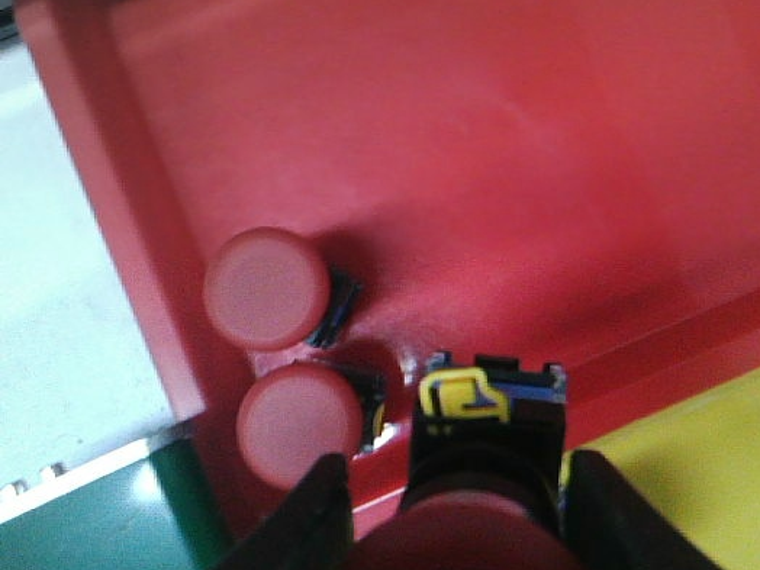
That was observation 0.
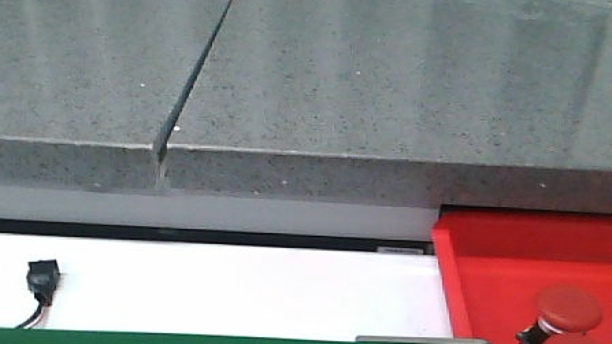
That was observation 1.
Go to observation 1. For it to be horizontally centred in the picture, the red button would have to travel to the left.
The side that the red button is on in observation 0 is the left.
